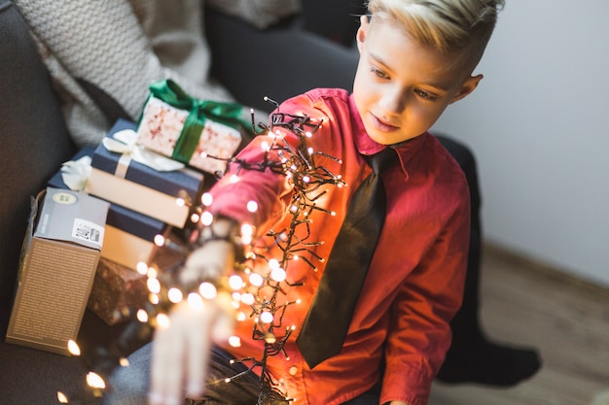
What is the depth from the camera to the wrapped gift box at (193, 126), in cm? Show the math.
Edge pixels: (143, 109), (240, 144)
True size parallel to the image plane ≈ 18.9 cm
Size in the image = √((240 − 143)² + (144 − 109)²) = 103 px
Focal length ≈ 650 px
Distance from the camera = focal length × true size / size in the image = 650 × 18.9 / 103 = 119.3 cm
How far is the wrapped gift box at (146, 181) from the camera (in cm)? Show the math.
Edge pixels: (94, 152), (200, 196)
True size parallel to the image plane ≈ 20.4 cm
Size in the image = √((200 − 94)² + (196 − 152)²) = 115 px
Distance from the camera = focal length × true size / size in the image = 650 × 20.4 / 115 = 115.3 cm
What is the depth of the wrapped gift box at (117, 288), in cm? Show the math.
Edge pixels: (128, 268), (107, 324)
True size parallel to the image plane ≈ 10.7 cm
Size in the image = √((128 − 107)² + (324 − 268)²) = 60 px
Distance from the camera = focal length × true size / size in the image = 650 × 10.7 / 60 = 115.9 cm
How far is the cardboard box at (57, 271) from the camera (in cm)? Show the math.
Edge pixels: (73, 191), (41, 350)
True size parallel to the image plane ≈ 26.1 cm
Size in the image = √((73 − 41)² + (350 − 191)²) = 162 px
Distance from the camera = focal length × true size / size in the image = 650 × 26.1 / 162 = 104.7 cm
